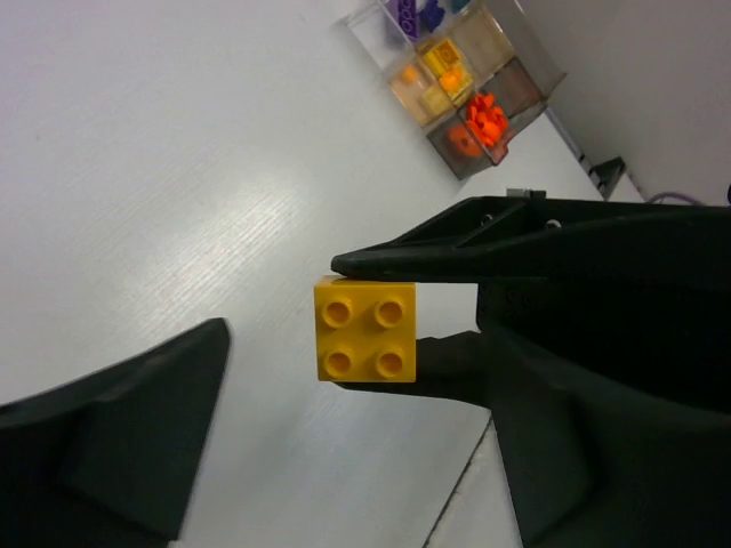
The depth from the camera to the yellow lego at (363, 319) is 6 in.
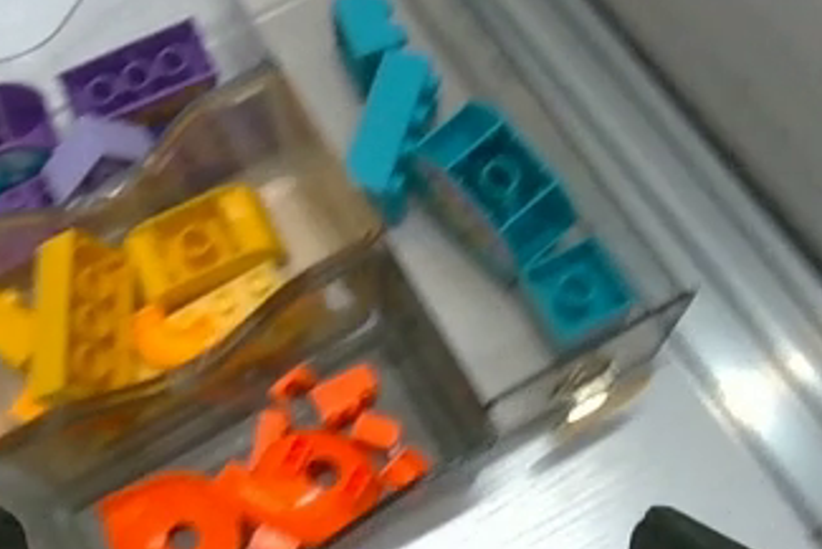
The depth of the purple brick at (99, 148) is 15 in.
